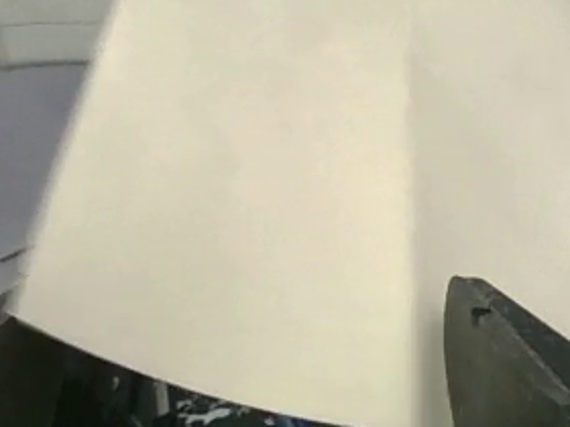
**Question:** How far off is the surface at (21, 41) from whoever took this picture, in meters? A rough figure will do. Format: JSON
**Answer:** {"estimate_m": 0.39}

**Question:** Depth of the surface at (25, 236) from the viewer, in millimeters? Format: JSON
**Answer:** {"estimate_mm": 937}

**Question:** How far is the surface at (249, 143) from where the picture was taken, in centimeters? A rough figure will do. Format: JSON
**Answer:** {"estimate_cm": 16}

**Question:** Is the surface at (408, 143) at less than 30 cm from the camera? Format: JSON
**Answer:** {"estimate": true}

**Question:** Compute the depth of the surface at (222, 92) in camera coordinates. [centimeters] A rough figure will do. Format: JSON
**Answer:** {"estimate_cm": 16}

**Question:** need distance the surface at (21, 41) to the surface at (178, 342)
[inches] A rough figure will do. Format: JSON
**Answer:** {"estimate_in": 12}

